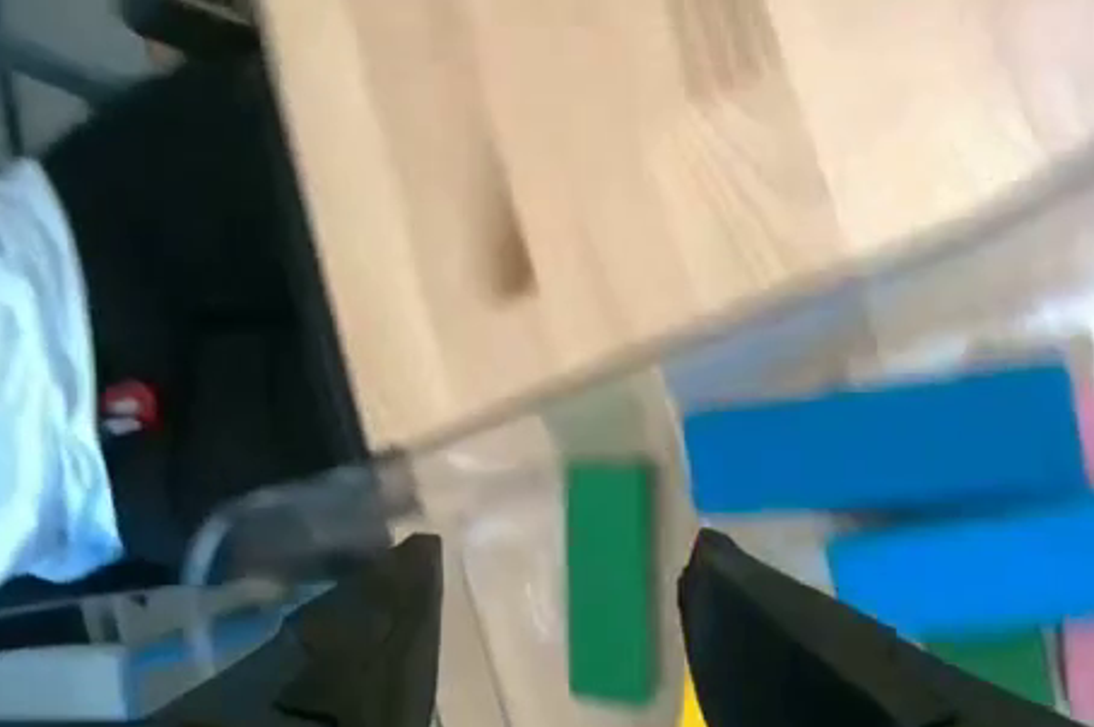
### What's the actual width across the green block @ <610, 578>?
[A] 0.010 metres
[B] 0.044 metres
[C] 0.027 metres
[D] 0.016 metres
[C]

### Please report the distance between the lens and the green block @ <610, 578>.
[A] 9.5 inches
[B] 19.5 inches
[A]

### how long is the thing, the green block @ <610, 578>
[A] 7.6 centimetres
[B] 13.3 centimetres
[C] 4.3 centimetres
[A]

